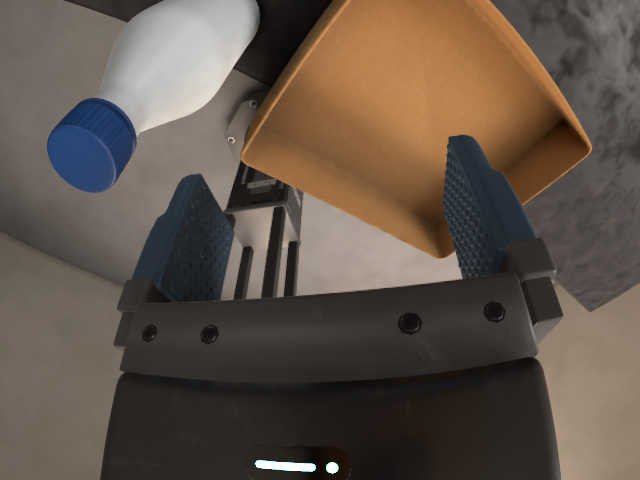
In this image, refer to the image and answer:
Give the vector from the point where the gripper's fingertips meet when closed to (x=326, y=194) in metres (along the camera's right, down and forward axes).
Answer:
(0.003, -0.022, 0.178)

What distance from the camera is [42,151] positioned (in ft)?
3.723

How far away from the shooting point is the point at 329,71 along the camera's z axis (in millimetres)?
256

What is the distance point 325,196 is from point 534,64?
0.221m

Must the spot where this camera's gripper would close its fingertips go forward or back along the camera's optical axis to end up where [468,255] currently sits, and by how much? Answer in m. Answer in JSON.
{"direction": "back", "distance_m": 0.028}

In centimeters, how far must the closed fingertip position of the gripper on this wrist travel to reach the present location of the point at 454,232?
5.3

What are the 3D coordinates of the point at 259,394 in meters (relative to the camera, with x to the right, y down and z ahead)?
(-0.012, 0.030, 0.057)

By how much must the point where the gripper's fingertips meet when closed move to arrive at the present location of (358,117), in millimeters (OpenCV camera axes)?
(33, -94, 163)

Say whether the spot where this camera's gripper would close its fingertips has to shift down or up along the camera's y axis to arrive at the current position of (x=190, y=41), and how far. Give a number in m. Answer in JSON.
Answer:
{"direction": "up", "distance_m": 0.071}

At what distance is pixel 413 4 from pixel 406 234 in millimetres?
235

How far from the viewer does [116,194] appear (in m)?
1.377

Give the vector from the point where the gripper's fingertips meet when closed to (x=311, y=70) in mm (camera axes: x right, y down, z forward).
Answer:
(-10, -125, 126)

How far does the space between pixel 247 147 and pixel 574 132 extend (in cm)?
32.2

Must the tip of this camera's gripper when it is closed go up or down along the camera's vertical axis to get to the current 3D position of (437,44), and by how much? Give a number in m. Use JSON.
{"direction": "up", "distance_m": 0.144}

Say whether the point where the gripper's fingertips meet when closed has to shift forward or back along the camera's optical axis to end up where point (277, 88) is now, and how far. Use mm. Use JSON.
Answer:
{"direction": "forward", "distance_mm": 102}

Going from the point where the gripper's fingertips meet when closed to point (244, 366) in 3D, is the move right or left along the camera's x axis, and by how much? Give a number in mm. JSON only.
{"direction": "left", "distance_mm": 18}

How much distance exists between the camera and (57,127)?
81mm

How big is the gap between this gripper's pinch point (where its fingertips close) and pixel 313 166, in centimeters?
19.8

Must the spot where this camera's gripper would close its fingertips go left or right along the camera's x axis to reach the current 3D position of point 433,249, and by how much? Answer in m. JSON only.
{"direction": "right", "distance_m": 0.132}

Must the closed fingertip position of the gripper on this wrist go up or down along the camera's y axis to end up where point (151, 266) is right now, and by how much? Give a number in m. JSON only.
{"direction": "down", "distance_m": 0.029}
